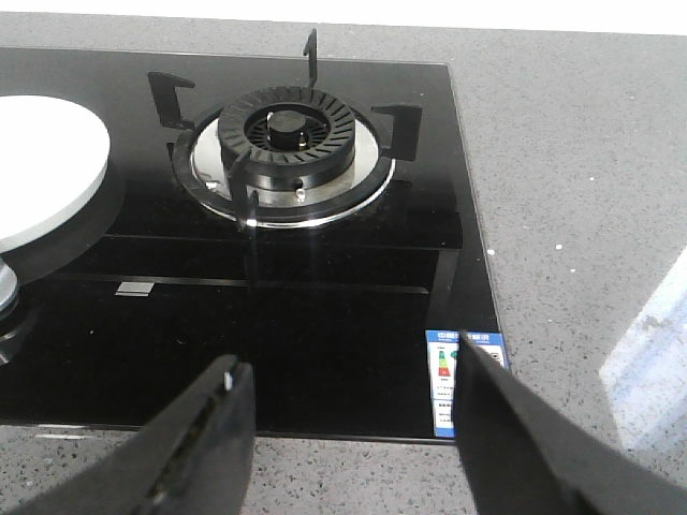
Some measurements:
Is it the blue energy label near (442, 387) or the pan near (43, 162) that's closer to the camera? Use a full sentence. The nearer to the camera, of the blue energy label near (442, 387) and the pan near (43, 162), is the blue energy label.
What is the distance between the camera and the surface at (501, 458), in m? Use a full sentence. The camera sees the surface at (501, 458) at a depth of 0.085 m.
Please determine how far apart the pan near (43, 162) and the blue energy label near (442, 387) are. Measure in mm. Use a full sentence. The vector from the pan near (43, 162) to the blue energy label near (442, 387) has a length of 352 mm.
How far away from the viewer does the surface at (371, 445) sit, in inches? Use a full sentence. From the lens, the surface at (371, 445) is about 11.0 in away.
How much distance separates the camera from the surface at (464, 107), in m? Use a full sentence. The distance from the camera to the surface at (464, 107) is 0.505 m.
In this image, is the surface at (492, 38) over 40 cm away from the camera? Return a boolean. true
